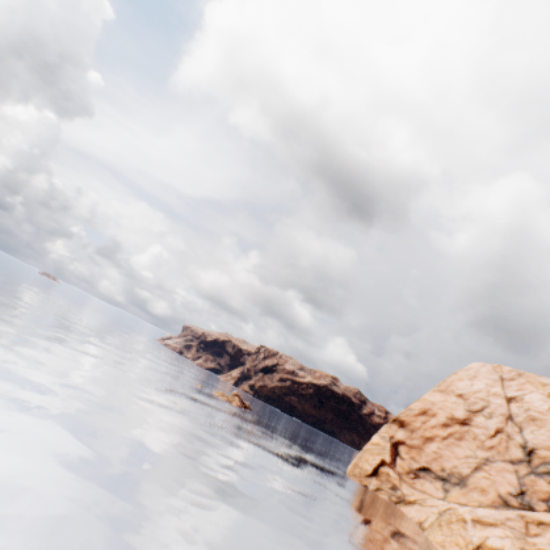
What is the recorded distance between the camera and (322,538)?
2742 centimetres

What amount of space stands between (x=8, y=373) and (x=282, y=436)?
4743 centimetres

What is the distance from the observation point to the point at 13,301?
237 ft

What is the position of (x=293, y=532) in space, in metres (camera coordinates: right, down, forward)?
(1.13, 16.34, 25.95)

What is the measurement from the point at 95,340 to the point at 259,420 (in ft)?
106

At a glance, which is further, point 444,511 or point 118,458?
point 444,511

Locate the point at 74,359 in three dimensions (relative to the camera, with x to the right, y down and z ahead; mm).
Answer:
(-22982, 9802, 47350)

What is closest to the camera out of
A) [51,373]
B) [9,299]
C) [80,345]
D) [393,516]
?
[51,373]

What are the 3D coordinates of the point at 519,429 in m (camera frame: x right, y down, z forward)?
(37.48, 24.13, 64.30)

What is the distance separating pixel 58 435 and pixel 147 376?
39805 mm

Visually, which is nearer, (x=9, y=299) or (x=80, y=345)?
(x=80, y=345)

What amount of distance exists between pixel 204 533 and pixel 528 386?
223ft

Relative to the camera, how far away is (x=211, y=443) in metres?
39.4

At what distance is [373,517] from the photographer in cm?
4100

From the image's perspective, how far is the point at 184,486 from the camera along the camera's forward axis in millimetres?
24759

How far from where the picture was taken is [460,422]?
68.5 metres

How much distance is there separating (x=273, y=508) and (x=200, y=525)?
9610 millimetres

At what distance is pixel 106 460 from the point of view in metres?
23.0

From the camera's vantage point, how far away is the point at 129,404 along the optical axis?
38.3 meters

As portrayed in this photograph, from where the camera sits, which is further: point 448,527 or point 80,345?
point 80,345

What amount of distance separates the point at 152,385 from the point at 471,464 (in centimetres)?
4829

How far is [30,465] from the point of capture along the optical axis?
18.3 metres

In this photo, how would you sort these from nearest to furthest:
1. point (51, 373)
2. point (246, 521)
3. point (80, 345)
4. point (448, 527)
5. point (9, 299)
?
point (246, 521) → point (51, 373) → point (448, 527) → point (80, 345) → point (9, 299)
